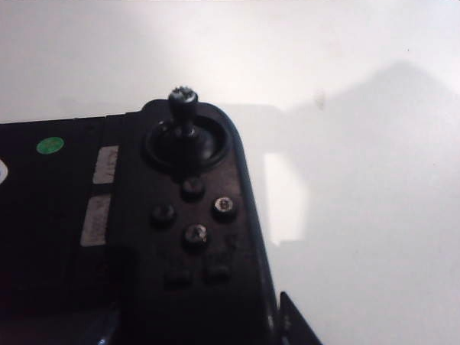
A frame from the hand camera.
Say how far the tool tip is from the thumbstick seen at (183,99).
5.7 cm
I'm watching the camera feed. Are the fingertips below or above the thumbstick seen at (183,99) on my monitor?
below
